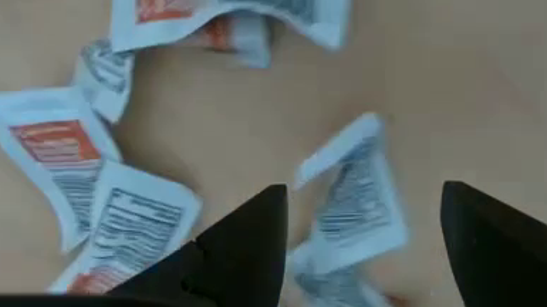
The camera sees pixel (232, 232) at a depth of seventy-nine millimetres.
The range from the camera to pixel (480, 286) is eighty-four millimetres.
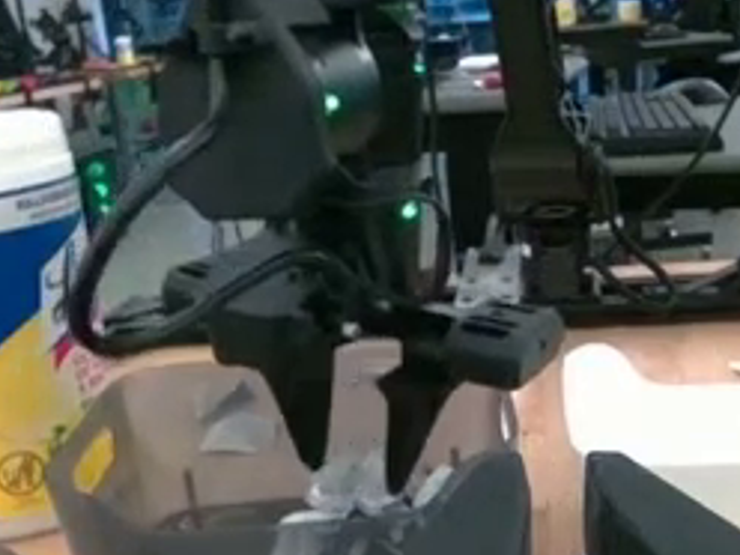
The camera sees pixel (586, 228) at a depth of seven hundred thirty millimetres.
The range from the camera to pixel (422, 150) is four hundred five millimetres.
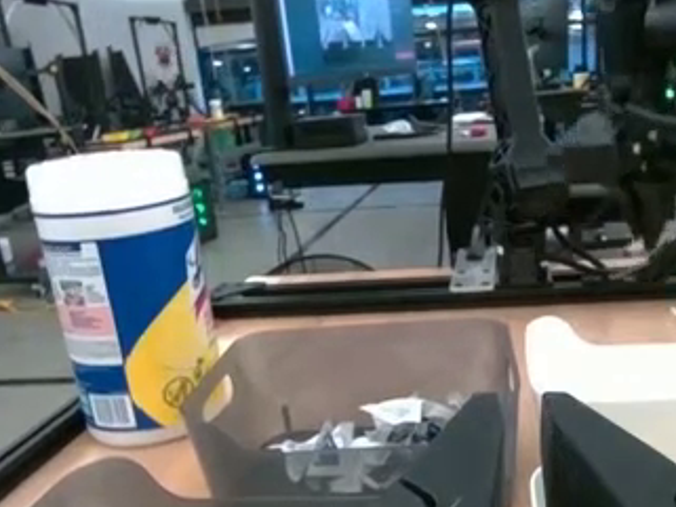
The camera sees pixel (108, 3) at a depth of five thousand four hundred three millimetres.
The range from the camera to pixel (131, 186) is four hundred ninety-two millimetres.
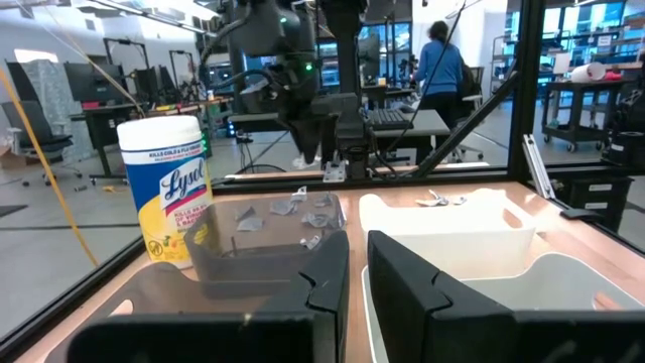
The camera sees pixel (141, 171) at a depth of four hundred fifteen millimetres.
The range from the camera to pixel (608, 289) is two hundred forty-eight millimetres.
